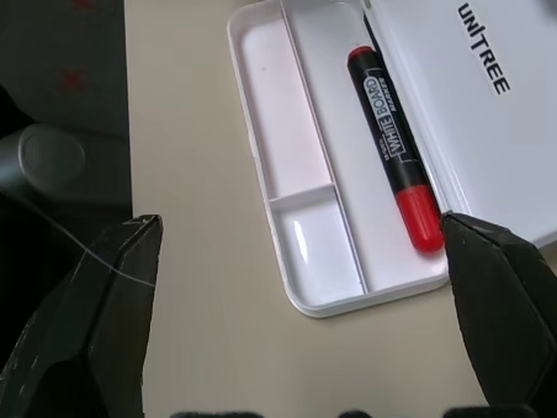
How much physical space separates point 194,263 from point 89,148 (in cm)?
27.9

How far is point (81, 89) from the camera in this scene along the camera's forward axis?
50.89 inches

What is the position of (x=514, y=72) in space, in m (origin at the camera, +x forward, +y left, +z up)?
(0.214, -0.103, 0.060)

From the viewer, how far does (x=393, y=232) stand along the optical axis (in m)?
0.250

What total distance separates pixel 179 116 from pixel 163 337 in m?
0.135

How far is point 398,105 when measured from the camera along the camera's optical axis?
10.38 inches

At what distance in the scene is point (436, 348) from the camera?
0.760 ft

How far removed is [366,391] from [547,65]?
163 mm

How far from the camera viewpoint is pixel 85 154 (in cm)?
48.1

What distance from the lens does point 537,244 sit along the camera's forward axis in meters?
0.204

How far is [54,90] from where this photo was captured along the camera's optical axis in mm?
1310

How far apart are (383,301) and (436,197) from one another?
5.8cm

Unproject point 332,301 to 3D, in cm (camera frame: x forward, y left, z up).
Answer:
(24.4, -2.7, -4.6)

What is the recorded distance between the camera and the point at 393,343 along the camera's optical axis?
236mm

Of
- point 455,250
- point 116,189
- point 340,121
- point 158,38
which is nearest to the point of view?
point 455,250

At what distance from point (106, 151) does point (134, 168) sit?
227 mm

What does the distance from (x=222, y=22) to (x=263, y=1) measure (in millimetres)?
32

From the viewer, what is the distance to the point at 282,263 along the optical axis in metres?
0.251

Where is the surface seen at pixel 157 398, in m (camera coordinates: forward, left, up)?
(0.246, 0.062, -0.097)

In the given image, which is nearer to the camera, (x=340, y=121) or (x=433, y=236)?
(x=433, y=236)

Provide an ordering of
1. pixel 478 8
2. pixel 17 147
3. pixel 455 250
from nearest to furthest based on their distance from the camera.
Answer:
pixel 455 250
pixel 478 8
pixel 17 147

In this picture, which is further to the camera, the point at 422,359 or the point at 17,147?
the point at 17,147

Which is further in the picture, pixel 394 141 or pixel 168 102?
pixel 168 102
